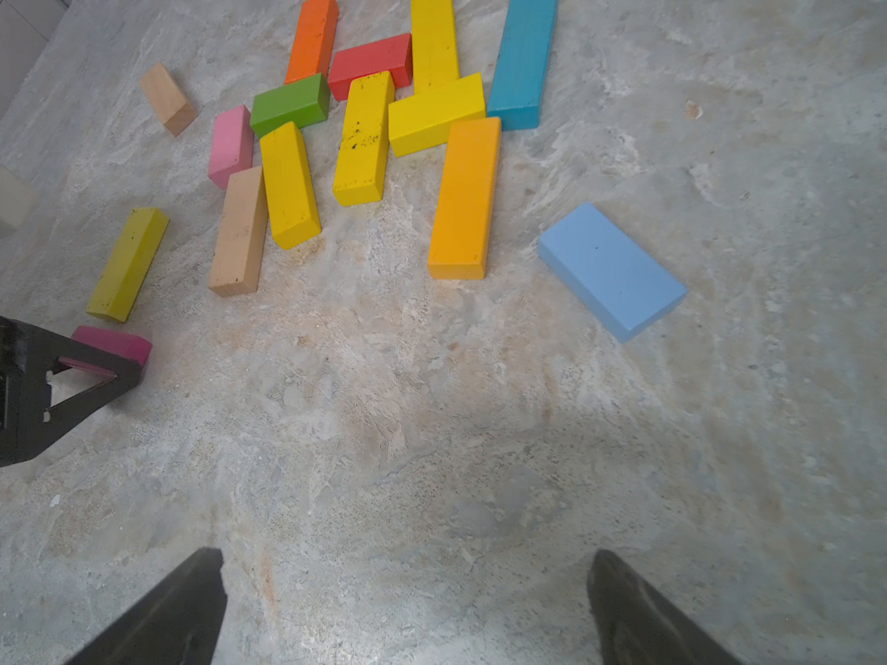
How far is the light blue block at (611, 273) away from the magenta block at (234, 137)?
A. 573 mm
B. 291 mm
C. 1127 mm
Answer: B
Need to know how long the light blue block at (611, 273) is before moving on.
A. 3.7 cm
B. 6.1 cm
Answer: B
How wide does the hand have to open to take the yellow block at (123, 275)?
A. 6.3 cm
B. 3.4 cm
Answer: B
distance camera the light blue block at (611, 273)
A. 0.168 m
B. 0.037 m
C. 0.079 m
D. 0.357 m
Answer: A
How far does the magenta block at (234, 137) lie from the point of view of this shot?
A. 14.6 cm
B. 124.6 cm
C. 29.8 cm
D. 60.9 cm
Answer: C
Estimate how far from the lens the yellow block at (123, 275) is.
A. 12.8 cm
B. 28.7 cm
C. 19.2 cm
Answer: B
